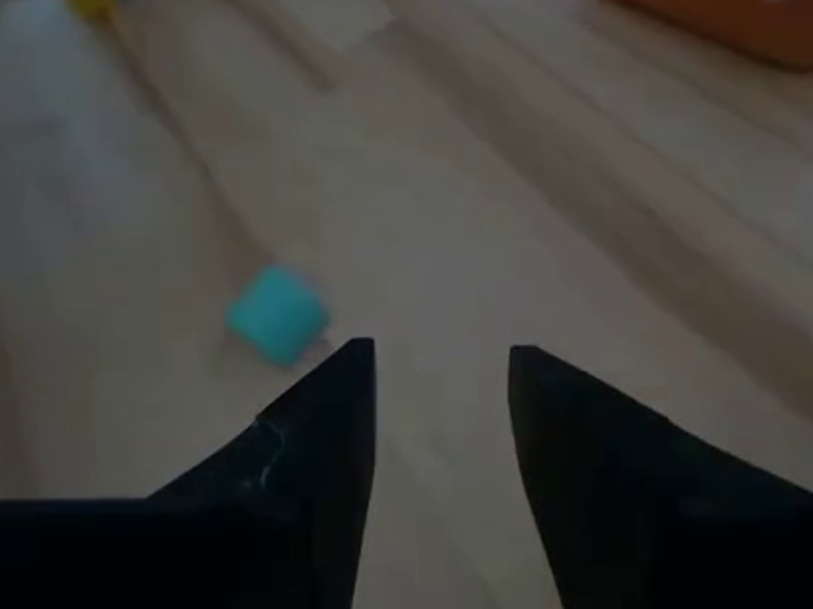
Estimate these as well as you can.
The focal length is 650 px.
Of the two upright gridlines in a rule-of-thirds overlay, which one, left or right, is more distant from the light blue block at (x=278, y=318)?
1) right
2) left
1)
Which direction, left or right, do you sweep the light blue block at (x=278, y=318) to get it farther from the gripper, as the camera sees it?
1) left
2) right
1)
